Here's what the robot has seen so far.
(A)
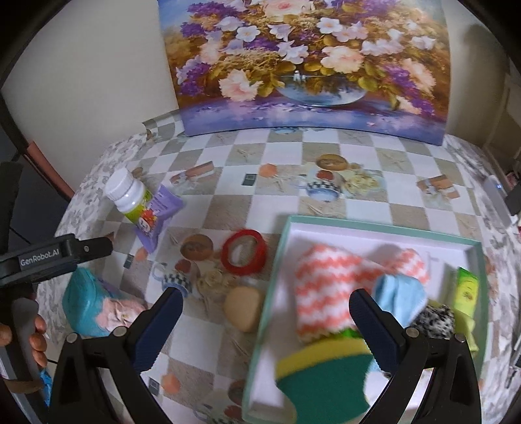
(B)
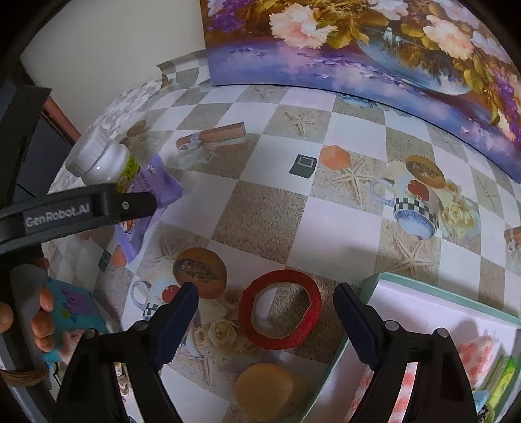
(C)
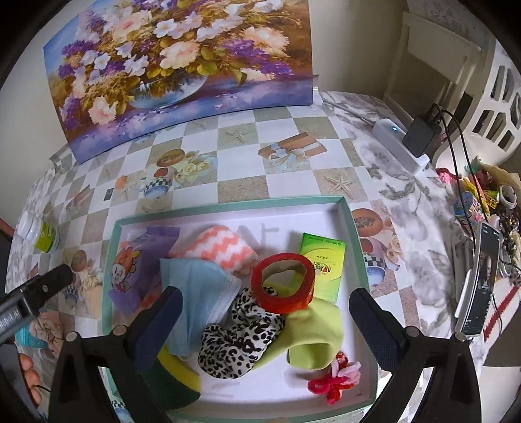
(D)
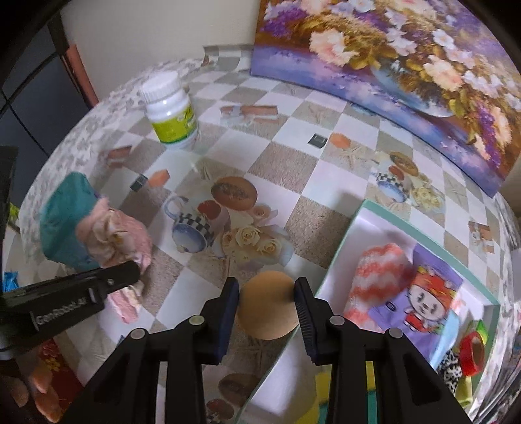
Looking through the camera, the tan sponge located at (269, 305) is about 11.7 centimeters away.
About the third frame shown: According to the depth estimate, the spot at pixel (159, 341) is 7.3 centimeters from the camera.
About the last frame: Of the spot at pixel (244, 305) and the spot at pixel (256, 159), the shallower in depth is the spot at pixel (244, 305).
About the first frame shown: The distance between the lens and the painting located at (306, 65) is 26.1 centimeters.
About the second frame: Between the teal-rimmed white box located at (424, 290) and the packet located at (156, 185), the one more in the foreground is the teal-rimmed white box.
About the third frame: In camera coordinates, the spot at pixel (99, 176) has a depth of 29.7 centimeters.
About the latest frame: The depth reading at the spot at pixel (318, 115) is 26.1 centimeters.
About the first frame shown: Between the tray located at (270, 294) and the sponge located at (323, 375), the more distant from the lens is the tray.
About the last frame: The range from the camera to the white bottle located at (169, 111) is 17.9 centimeters.
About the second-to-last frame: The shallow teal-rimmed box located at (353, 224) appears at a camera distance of 19.7 centimeters.
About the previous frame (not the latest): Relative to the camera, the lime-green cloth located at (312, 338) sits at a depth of 12.7 centimeters.
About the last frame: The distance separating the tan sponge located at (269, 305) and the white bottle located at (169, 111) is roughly 22.0 centimeters.
